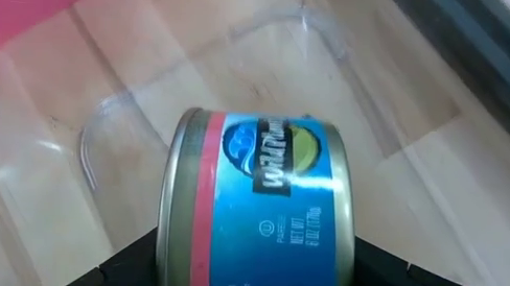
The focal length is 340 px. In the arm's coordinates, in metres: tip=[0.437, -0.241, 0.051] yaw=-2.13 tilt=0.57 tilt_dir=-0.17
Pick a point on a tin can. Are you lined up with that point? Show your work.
Tin can: pixel (251, 243)
Where the gripper would land: (250, 240)
Offset right in the image ≈ 0.005 m
Offset up in the image ≈ 0.000 m
Image right, in the arm's axes = (cos(yaw), sin(yaw)) = (cos(-2.13), sin(-2.13)) = (-0.531, -0.848)
Image up, in the arm's axes = (-sin(yaw), cos(yaw)) = (0.848, -0.531)
Move = offset right × image right + offset up × image up = 0.005 × (-0.531, -0.848) + 0.000 × (0.848, -0.531) = (-0.003, -0.004) m
New position = tip + move = (0.437, -0.241) + (-0.003, -0.004) = (0.434, -0.245) m
Length of the move = √((-0.003)² + (-0.004)²) = 0.005 m
Lined up (within 0.02 m)? 0.005 < 0.02, so yes
